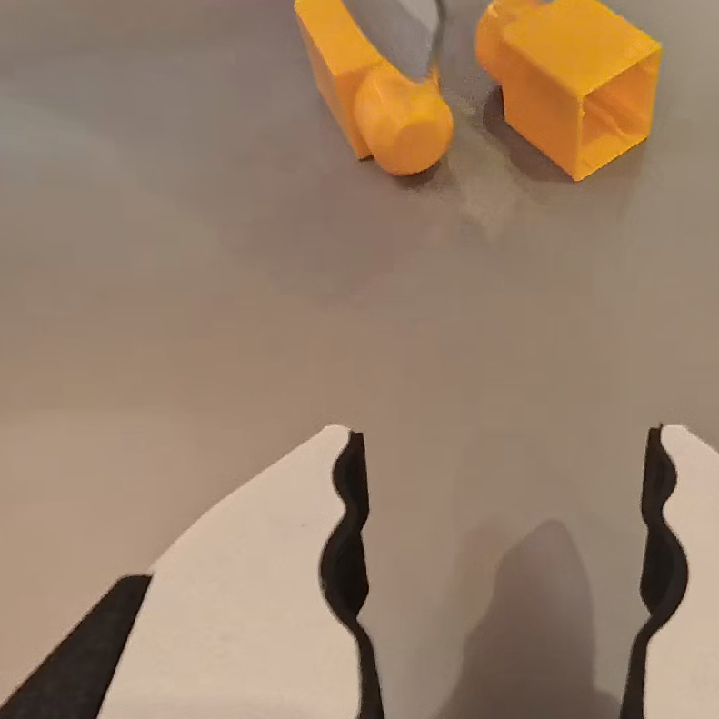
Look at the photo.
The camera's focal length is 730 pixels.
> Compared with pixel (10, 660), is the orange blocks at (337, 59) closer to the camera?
No
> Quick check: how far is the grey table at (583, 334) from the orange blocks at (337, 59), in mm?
Close to 109 mm.
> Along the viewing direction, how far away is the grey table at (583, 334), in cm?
Roughly 20.5 cm from the viewpoint.
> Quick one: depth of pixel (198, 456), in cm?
The depth is 21.1 cm.
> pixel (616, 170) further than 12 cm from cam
Yes
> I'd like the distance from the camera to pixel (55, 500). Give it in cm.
Roughly 21.3 cm from the viewpoint.
